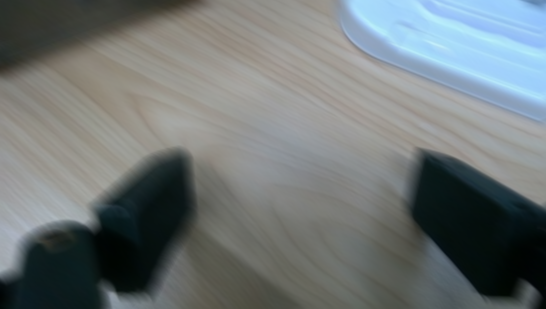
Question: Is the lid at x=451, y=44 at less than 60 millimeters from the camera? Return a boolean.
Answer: False

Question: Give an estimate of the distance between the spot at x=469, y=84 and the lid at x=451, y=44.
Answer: Around 21 millimeters, point to point.

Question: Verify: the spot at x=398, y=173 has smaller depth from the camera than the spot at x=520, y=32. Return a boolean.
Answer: True

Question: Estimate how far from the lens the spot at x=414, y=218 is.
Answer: Somewhere near 97 millimeters.

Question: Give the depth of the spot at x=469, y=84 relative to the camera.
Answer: That's 122 millimeters.

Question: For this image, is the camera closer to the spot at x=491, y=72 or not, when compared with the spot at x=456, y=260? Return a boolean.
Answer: False

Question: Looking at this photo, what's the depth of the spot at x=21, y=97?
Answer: The spot at x=21, y=97 sits about 126 millimeters away.

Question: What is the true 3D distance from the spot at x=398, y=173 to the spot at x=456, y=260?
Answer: It comes to 43 millimeters.

